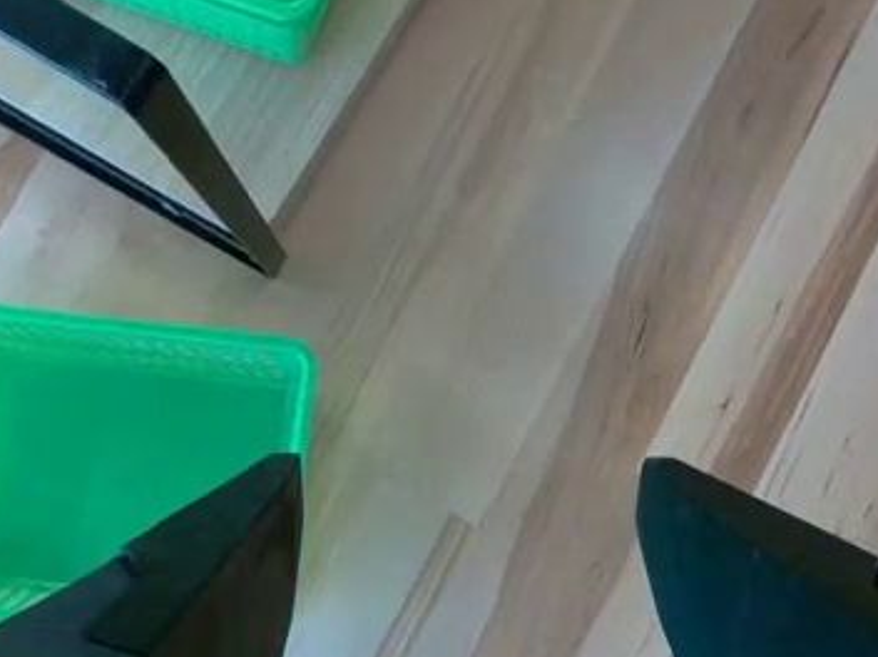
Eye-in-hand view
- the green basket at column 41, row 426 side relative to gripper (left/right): left
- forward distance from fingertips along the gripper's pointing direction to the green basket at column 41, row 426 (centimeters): 18.6
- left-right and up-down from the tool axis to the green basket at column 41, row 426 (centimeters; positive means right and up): [-15.5, -7.7]
